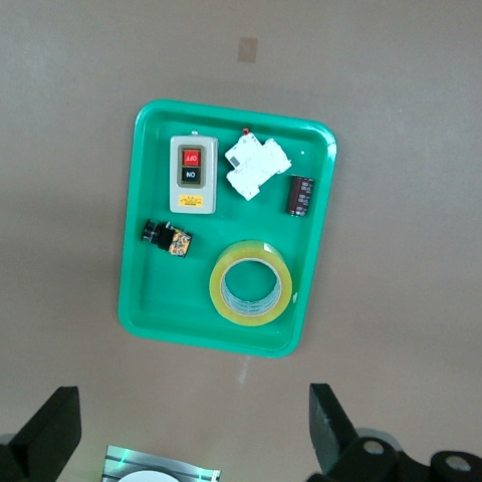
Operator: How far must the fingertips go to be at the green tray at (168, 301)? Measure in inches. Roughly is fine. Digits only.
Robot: 17
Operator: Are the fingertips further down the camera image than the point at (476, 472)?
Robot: no
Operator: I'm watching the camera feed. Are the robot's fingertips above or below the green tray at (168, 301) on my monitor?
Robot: below
